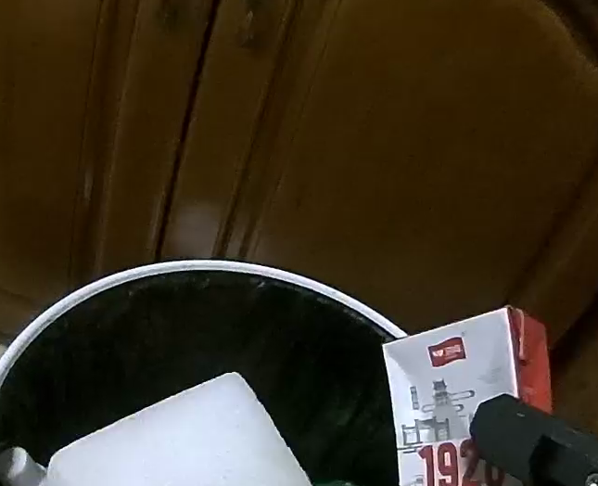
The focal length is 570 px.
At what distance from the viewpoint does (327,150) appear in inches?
20.69

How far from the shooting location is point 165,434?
0.348ft

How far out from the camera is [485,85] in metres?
0.468

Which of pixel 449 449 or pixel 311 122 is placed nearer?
pixel 449 449

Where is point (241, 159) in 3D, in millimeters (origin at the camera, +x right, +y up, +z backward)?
(-52, 81, -541)

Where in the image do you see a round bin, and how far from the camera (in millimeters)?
[17,385], 176 millimeters

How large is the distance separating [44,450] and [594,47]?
1.624 ft

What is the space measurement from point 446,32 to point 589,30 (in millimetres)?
126

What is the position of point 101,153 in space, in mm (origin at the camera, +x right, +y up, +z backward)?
(-193, 97, -552)

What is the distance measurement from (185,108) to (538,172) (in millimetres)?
326

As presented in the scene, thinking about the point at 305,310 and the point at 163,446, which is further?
the point at 305,310

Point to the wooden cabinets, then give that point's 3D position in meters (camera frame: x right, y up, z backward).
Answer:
[17, 60], at (-0.264, 0.196, -0.502)

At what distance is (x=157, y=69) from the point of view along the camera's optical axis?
498mm

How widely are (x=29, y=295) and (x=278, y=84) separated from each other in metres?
0.423

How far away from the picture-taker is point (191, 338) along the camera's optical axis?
9.82 inches

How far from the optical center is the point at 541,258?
547 millimetres

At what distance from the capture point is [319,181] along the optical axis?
54.4cm

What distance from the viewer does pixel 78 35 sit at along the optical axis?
48.4 cm

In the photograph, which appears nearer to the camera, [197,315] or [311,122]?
[197,315]
